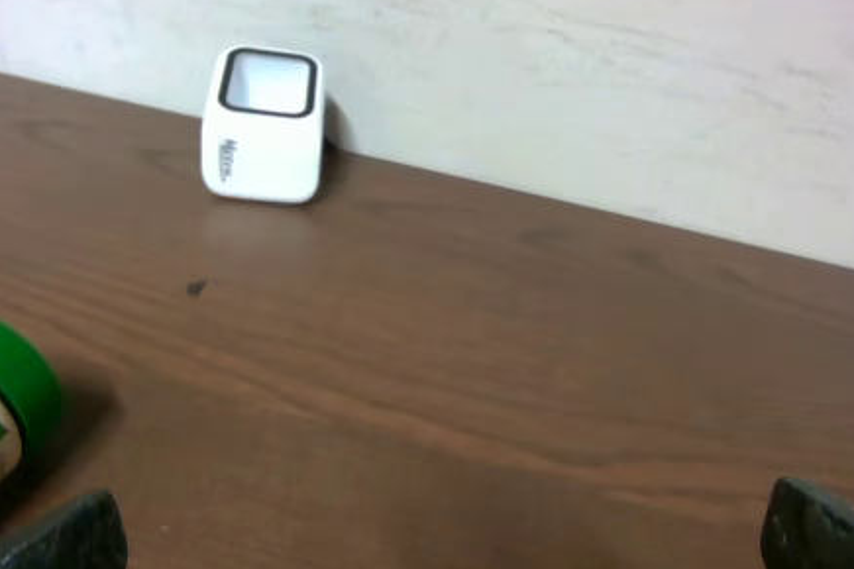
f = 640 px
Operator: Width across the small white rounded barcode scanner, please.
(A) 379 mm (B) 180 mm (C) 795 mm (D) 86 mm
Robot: (D) 86 mm
